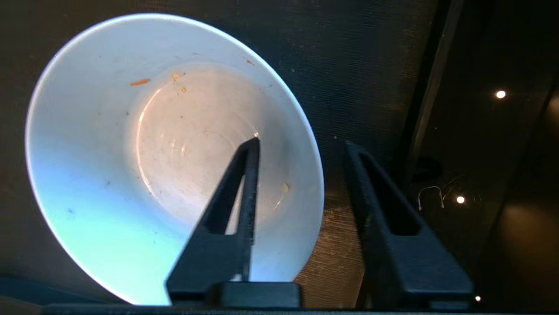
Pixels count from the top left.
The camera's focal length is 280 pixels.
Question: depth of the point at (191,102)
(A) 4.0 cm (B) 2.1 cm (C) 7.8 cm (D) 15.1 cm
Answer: D

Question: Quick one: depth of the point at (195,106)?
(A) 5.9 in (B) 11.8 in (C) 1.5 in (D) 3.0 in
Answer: A

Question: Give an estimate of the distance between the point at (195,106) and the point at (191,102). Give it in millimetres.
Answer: 3 mm.

